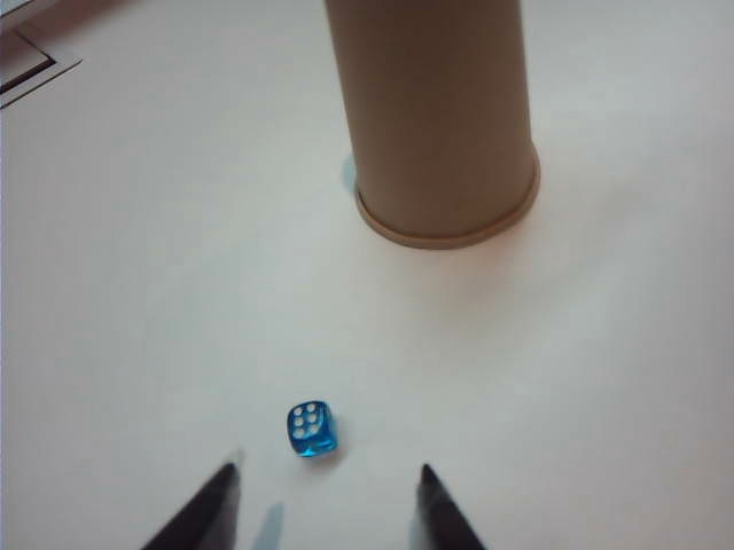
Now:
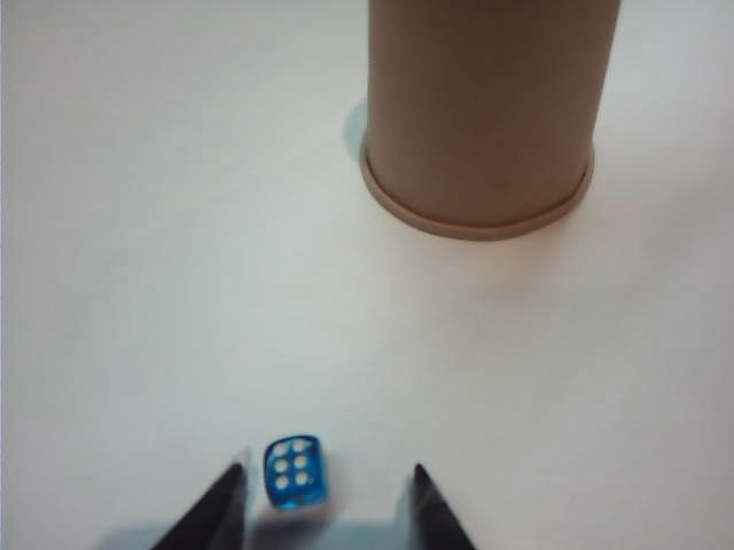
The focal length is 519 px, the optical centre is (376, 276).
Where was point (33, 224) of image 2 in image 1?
[108, 270]
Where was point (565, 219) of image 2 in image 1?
[520, 224]
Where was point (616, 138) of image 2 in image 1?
[563, 153]
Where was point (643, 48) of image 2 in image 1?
[589, 75]
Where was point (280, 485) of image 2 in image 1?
[297, 435]
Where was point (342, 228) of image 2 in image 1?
[342, 249]
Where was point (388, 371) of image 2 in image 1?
[380, 354]
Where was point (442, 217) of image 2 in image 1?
[418, 232]
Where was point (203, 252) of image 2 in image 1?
[237, 279]
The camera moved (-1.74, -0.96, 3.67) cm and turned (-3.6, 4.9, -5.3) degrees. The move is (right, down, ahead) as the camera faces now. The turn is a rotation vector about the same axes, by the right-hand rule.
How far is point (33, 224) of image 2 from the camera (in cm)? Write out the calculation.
Match in image 1: (108, 270)
Lens distortion: small
Corrected for the turn = (108, 270) rotated by (3.6, -4.9, 5.3) degrees = (51, 208)
Disparity in x = 51 - 33 = 18 px
Pixels from centre = 51 - 376 = -325 px
Depth = (focal length * move right - pixels from centre * move ahead) / disparity = (519 * (-1.74) - (-325) * 3.67) / 18 = (-903.06 - (-1192.75)) / 18 = 289.69 / 18 = 16.1 cm
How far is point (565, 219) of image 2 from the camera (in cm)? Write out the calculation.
Match in image 1: (520, 224)
Lens distortion: small
Corrected for the turn = (520, 224) rotated by (3.6, -4.9, 5.3) degrees = (480, 204)
Disparity in x = 480 - 565 = -85 px
Pixels from centre = 480 - 376 = 104 px
Depth = (focal length * move right - pixels from centre * move ahead) / disparity = (519 * (-1.74) - 104 * 3.67) / (-85) = (-903.06 - 381.68) / (-85) = -1284.74 / (-85) = 15.1 cm
